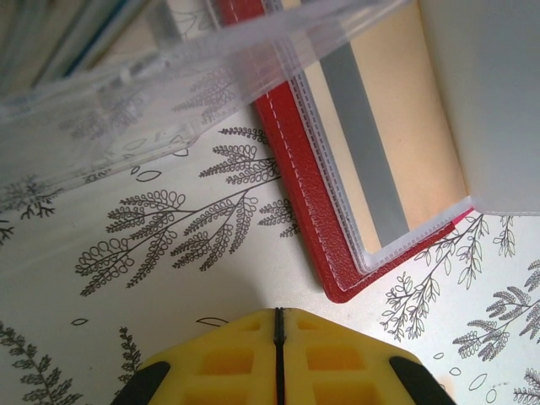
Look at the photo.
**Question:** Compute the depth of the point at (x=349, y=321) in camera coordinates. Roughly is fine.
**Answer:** 11 cm

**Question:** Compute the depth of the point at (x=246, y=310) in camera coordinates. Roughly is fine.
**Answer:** 10 cm

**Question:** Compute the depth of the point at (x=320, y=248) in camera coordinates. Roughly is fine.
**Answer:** 10 cm

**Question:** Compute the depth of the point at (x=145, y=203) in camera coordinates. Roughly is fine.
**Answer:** 9 cm

